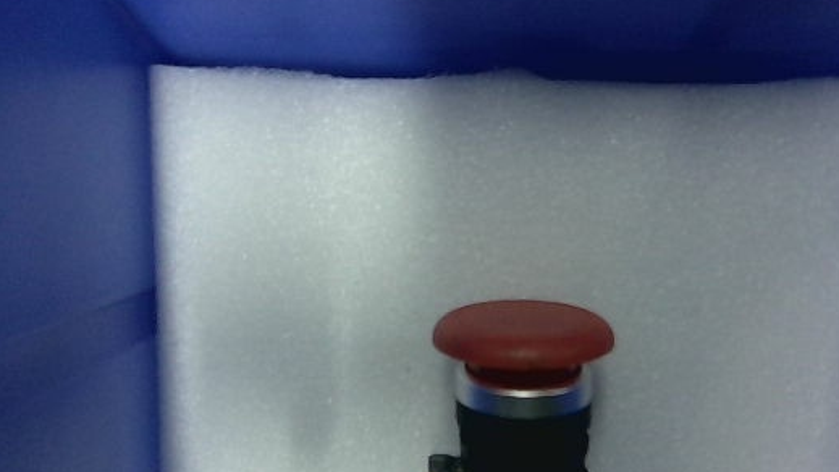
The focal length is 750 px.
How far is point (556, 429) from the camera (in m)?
0.152
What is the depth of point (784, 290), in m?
0.179
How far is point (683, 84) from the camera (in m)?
0.174
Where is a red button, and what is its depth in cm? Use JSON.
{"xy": [519, 337], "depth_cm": 14.7}
